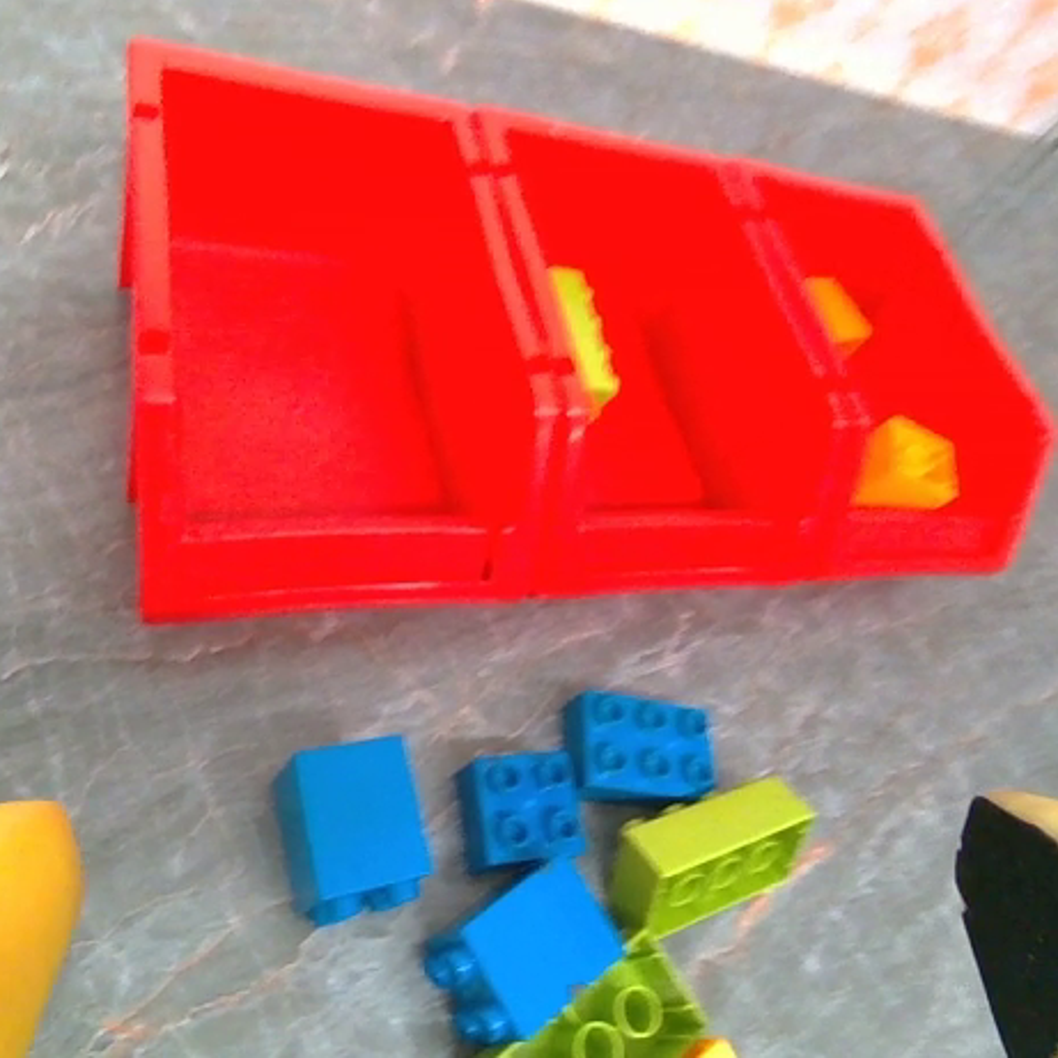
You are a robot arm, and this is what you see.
Prompt: Nudging the long lime green lego seen at (x=698, y=861) so it sits nearer the image's vertical centre line means moving it which way, left or right?
Response: left

Prompt: If you cropped inward from the right edge of this photo, which would be cut off first, the big blue brick seen at (x=345, y=804) or the long lime green lego seen at (x=698, y=861)?
Response: the long lime green lego

Prompt: If I pad the canvas so the big blue brick seen at (x=345, y=804) ends up centred, which side needs the extra padding, right or left?
Response: left

